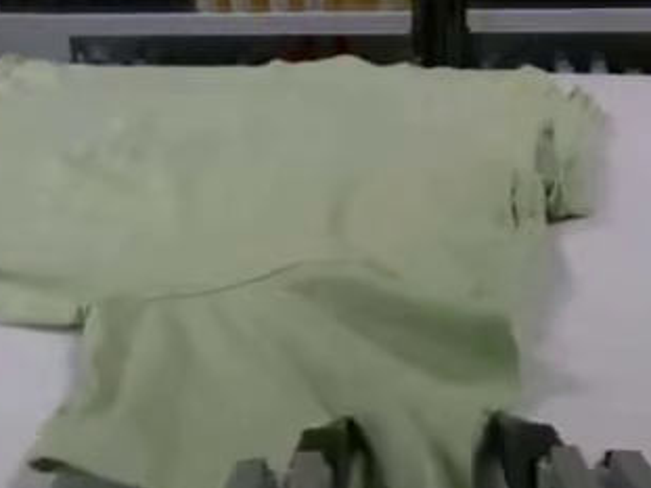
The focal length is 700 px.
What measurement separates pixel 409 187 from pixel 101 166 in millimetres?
211

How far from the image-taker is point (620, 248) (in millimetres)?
350

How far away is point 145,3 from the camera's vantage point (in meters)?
1.471

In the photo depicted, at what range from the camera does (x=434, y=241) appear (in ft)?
1.171

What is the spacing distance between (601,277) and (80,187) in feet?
1.051

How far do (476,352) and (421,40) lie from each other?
1097 millimetres

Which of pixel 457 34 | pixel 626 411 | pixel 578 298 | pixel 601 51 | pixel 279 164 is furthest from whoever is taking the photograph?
pixel 601 51

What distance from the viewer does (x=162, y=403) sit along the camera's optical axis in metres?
0.255

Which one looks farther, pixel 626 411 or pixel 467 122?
pixel 467 122

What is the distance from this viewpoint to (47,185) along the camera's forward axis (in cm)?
46.7

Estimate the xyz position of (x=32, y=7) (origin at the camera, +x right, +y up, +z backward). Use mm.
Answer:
(-589, 478, -1528)

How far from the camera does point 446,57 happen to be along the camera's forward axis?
1.267m

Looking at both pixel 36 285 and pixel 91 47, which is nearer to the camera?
pixel 36 285

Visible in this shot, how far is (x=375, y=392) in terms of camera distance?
243mm

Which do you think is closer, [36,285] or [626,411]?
[626,411]

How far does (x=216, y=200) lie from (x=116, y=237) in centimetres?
6.4

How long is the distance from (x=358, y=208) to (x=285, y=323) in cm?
13.4

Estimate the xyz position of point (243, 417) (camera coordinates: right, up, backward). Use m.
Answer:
(-0.028, -0.061, -0.246)

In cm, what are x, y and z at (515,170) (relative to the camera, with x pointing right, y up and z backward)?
(11.7, 4.5, -41.8)

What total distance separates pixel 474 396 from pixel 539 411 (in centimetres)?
3.2

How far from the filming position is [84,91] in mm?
645

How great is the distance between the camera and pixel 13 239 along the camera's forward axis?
40.1cm

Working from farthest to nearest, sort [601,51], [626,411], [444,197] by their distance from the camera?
1. [601,51]
2. [444,197]
3. [626,411]
